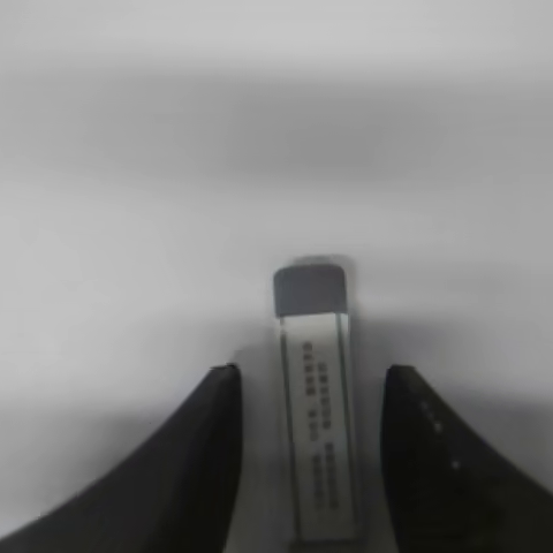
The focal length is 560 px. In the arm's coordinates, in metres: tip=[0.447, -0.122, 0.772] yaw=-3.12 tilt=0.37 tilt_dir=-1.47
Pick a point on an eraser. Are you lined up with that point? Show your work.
Eraser: pixel (316, 403)
Where the gripper would land: (308, 405)
Gap right in the image: about 0.001 m
Gap up in the image: about 0.000 m
Image right, in the arm's axes = (cos(yaw), sin(yaw)) = (cos(-3.12), sin(-3.12)) = (-1.000, -0.022)
Image up, in the arm's axes = (-sin(yaw), cos(yaw)) = (0.022, -1.000)
Move = gap right * image right + gap up * image up = 0.001 * (-1.000, -0.022) + 0.000 * (0.022, -1.000) = (-0.001, 0.000) m
Goal = tip + move = (0.447, -0.122) + (-0.001, 0.000) = (0.446, -0.122) m
Length of the move = sqrt((-0.001)^2 + 0.000^2) = 0.001 m
Lined up (within 0.02 m)? 0.001 < 0.02, so yes
